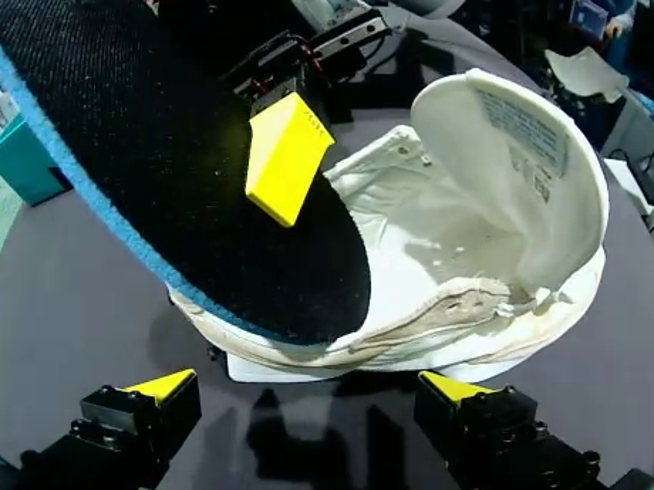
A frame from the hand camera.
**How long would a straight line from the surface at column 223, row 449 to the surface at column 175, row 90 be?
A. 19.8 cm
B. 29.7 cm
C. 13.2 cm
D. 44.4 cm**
A.

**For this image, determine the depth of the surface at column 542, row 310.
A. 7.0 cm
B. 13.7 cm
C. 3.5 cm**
B.

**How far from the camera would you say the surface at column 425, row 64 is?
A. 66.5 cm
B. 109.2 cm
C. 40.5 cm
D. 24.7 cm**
C.

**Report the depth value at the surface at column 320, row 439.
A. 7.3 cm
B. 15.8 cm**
B.

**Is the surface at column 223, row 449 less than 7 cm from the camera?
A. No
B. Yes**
A.

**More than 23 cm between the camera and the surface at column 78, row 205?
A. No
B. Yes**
B.

